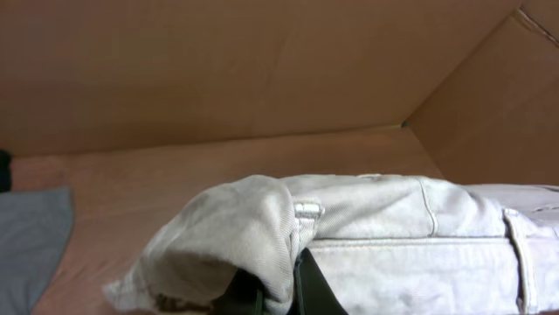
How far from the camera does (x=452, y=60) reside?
2.786 ft

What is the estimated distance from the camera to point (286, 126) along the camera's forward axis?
2.725 ft

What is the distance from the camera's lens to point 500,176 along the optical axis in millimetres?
860

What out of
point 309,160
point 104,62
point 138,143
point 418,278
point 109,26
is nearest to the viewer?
point 418,278

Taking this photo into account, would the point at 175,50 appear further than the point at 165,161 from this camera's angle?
No

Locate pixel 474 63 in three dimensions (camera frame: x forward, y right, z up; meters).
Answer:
(0.849, 0.585, 0.287)

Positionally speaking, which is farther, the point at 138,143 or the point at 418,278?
the point at 138,143

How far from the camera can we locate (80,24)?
40.3 centimetres

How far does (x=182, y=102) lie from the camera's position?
0.608m

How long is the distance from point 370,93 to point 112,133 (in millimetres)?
687

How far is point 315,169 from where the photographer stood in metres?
0.833

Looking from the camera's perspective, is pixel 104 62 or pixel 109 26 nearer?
pixel 109 26

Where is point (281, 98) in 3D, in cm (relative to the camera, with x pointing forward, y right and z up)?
(71.7, 0.1, 15.1)

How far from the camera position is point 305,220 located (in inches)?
4.56

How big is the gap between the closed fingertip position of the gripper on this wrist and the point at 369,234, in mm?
59

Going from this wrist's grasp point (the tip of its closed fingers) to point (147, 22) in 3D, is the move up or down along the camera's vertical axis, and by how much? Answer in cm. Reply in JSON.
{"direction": "up", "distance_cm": 24.3}

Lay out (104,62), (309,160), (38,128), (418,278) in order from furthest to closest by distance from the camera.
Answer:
(309,160) → (38,128) → (104,62) → (418,278)

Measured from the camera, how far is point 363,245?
0.444 feet

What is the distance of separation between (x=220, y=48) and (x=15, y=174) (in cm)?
47.5

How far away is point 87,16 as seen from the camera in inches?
15.65

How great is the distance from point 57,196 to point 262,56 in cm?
48.2

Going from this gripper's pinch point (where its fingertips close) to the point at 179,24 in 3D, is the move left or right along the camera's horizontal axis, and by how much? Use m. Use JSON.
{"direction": "left", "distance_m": 0.164}

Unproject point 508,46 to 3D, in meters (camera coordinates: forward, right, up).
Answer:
(0.768, 0.623, 0.305)

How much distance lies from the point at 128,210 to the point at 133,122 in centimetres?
18.7

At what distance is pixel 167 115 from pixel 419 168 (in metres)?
0.844

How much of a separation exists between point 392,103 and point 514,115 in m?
0.330

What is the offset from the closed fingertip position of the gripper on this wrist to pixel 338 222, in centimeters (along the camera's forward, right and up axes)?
(3.3, 2.7, 0.5)
